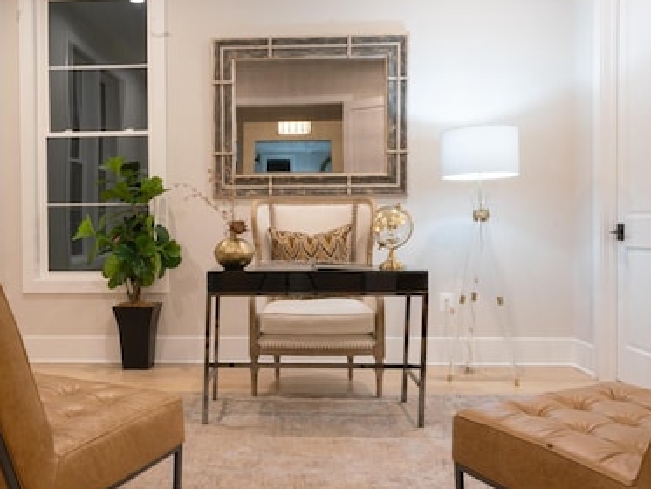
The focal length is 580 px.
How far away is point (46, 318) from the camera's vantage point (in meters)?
3.83

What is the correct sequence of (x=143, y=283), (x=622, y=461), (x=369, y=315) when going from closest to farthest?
(x=622, y=461), (x=369, y=315), (x=143, y=283)

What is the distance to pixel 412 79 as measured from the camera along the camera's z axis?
3.87m

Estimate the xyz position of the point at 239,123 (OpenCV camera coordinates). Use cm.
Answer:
(-58, -81, 383)

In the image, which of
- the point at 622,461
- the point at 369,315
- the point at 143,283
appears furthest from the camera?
the point at 143,283

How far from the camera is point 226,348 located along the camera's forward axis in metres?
3.87

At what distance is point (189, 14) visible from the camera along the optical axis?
12.5ft

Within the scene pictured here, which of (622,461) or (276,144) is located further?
(276,144)

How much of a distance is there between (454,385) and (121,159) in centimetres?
248

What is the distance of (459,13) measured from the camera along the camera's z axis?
3.87 m

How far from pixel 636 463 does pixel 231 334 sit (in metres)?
2.91

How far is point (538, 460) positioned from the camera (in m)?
1.39

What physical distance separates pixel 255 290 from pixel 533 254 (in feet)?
7.04

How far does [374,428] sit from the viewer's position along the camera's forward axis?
268cm

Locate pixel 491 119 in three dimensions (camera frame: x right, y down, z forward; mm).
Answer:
(1071, -819, 3889)

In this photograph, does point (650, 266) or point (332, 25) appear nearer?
point (650, 266)

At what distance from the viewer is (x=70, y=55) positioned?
394 cm

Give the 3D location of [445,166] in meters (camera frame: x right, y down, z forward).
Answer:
(0.70, -0.46, 3.49)

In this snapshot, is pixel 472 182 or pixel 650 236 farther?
pixel 472 182

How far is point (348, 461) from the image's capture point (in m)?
2.29

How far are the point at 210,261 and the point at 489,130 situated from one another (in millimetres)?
1922

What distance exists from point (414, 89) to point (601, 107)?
111 cm

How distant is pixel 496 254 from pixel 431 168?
702mm
